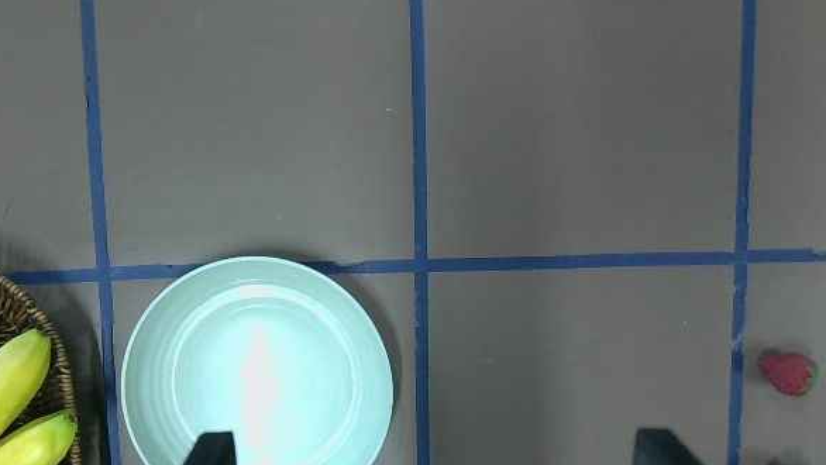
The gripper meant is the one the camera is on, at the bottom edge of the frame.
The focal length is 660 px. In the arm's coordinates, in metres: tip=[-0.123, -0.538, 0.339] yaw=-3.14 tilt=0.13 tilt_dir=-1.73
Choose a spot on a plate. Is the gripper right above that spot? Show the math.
Plate: pixel (254, 347)
Going straight down, the gripper lands at: (402, 302)
Gap right in the picture: about -0.112 m
Gap up in the picture: about -0.032 m
Picture right, in the arm's axes = (cos(yaw), sin(yaw)) = (cos(-3.14), sin(-3.14)) = (-1.000, -0.002)
Picture up, in the arm's axes = (-sin(yaw), cos(yaw)) = (0.002, -1.000)
Move = gap right * picture right + gap up * picture up = -0.112 * (-1.000, -0.002) + (-0.032) * (0.002, -1.000) = (0.112, 0.032) m
New position = tip + move = (-0.123, -0.538) + (0.112, 0.032) = (-0.011, -0.506) m
Distance to move = sqrt(0.112^2 + 0.032^2) = 0.116 m
Lined up (within 0.02 m)? 0.116 >= 0.02, so no
